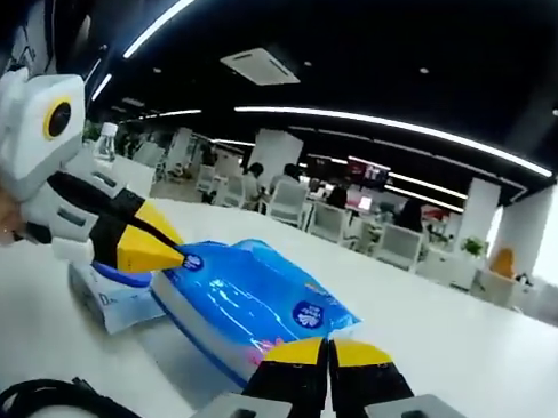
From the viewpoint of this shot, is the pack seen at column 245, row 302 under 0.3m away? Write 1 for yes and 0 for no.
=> 1
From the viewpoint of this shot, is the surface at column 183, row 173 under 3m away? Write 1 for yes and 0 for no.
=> 0
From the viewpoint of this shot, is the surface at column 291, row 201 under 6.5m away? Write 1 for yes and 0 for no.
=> 1
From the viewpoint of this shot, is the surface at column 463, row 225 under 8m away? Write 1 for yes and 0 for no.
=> 1
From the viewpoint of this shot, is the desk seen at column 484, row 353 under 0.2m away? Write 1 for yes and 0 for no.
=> 0
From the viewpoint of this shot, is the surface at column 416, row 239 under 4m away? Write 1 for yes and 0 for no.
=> 1
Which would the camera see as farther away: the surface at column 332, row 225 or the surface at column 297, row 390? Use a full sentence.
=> Of the surface at column 332, row 225 and the surface at column 297, row 390, the one farther from the camera is the surface at column 332, row 225.
